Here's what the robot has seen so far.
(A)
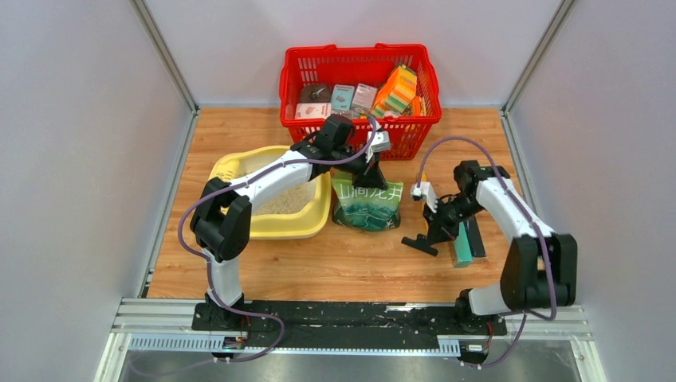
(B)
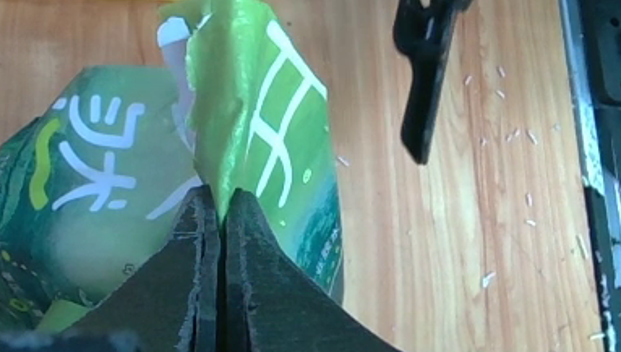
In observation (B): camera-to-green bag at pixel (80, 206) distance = 6.6 inches.
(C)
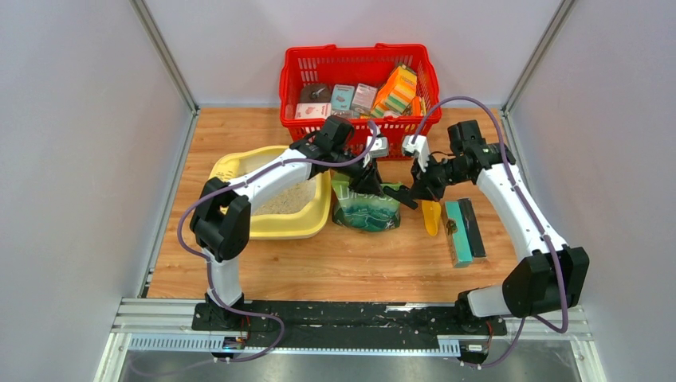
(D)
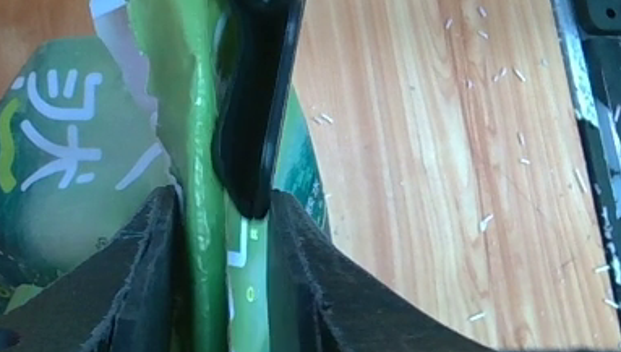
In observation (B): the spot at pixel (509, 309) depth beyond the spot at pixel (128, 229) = 8.3 inches.
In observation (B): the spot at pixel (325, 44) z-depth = 14.5 inches.
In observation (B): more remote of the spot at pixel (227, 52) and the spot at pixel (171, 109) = The spot at pixel (171, 109).
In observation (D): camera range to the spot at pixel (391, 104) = 14.3 inches.
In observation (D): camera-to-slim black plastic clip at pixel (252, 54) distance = 5.3 inches.
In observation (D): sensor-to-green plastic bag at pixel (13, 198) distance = 6.5 inches.
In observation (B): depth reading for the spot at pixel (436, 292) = 14.2 inches.
